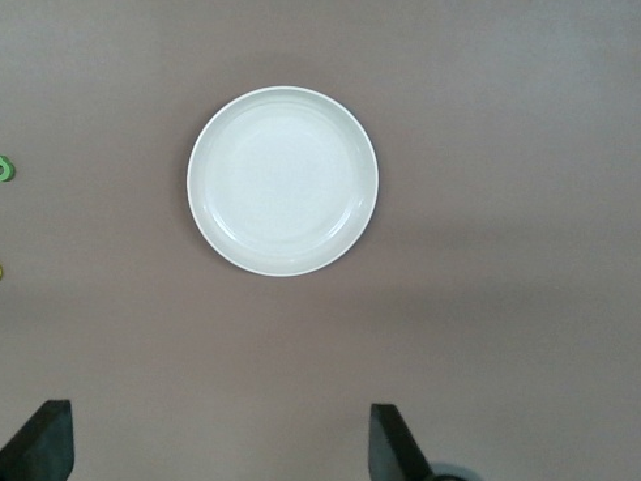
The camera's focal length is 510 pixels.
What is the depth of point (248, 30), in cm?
51.0
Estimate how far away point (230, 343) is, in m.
0.59
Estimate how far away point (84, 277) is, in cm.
56.8
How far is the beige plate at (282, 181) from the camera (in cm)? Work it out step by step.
Physical size ≈ 20.0 cm
Edge pixels: (186, 181), (379, 181)
Size in the image = 379 − 186 = 193 px
Distance = focal length × physical size / size in the image = 510 × 20.0 / 193 = 52.8 cm
